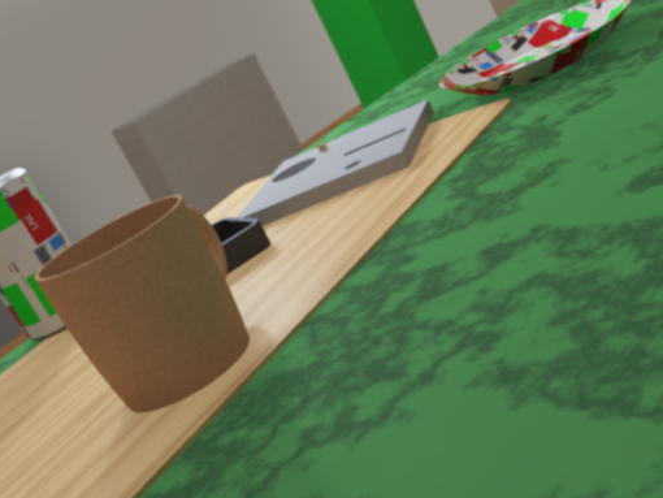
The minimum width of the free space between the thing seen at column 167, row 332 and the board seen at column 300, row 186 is 15.3 cm.
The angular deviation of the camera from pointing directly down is 74 degrees.
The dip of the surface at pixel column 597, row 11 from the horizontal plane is 39 degrees.
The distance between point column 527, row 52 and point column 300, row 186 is 26.0 cm.
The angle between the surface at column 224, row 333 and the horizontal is 84 degrees.
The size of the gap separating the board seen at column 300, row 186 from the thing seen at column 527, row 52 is 1.6 cm.
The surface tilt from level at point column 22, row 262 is 90 degrees.
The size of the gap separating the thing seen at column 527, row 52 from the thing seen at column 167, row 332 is 27.4 cm.
